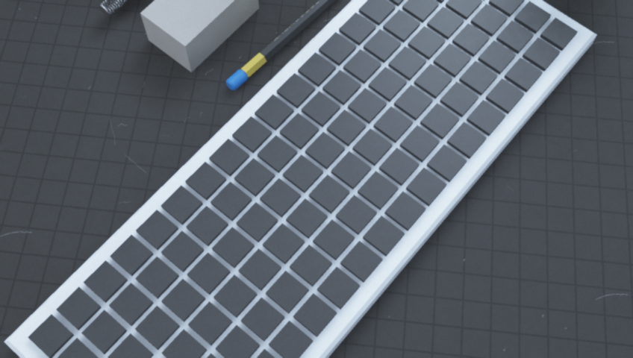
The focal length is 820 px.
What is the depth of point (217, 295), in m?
0.425
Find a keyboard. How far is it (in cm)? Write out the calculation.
Position in the image: (315, 187)
Edges: (232, 118), (392, 281)
Size in pixels = √((392 - 232)² + (281 - 118)²) = 228 px
Physical size ≈ 13.1 cm
Depth = focal length · physical size / size in pixels = 820 · 13.1 / 228 = 47.1 cm
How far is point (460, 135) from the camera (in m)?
0.465
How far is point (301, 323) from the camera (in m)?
0.420
